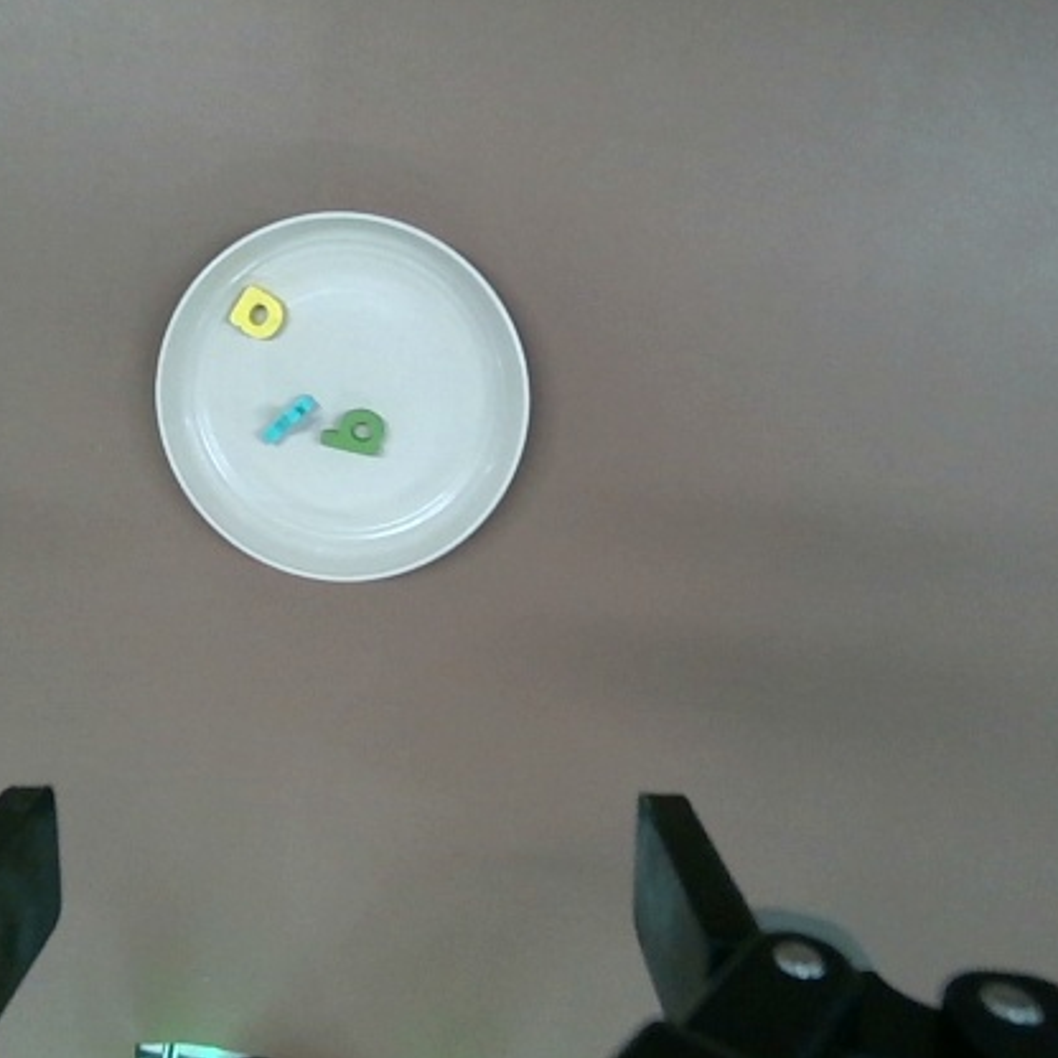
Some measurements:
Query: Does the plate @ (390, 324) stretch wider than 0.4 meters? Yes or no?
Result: No.
